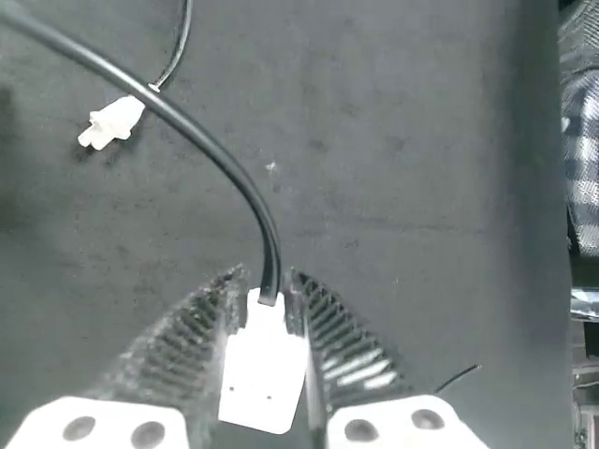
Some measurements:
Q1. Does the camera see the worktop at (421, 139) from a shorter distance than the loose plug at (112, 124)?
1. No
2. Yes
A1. 1

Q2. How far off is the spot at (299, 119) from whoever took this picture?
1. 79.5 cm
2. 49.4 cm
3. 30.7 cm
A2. 3

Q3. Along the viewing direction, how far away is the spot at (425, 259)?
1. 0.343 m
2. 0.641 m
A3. 1

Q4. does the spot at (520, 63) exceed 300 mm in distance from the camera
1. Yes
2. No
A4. 1

